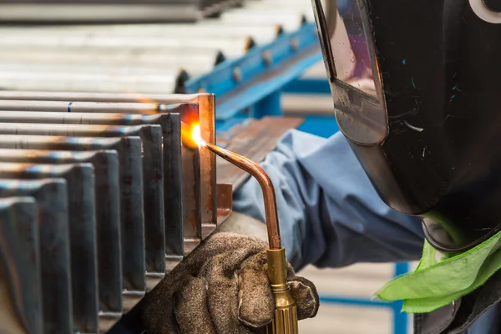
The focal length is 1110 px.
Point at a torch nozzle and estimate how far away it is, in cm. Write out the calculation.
Location: (264, 186)
Endpoints: (209, 143), (280, 247)
Apparent size = √((280 − 209)² + (247 − 143)²) = 126 px
Actual size ≈ 10.4 cm
Depth = focal length × actual size / apparent size = 1110 × 10.4 / 126 = 91.6 cm
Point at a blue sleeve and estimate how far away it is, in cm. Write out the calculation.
Location: (330, 205)
Endpoints: (261, 164), (417, 259)
Apparent size = √((417 − 261)² + (259 − 164)²) = 183 px
Actual size ≈ 20.3 cm
Depth = focal length × actual size / apparent size = 1110 × 20.3 / 183 = 123.1 cm
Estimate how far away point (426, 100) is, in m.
0.92
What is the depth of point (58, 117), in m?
0.88
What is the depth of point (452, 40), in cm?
91.6
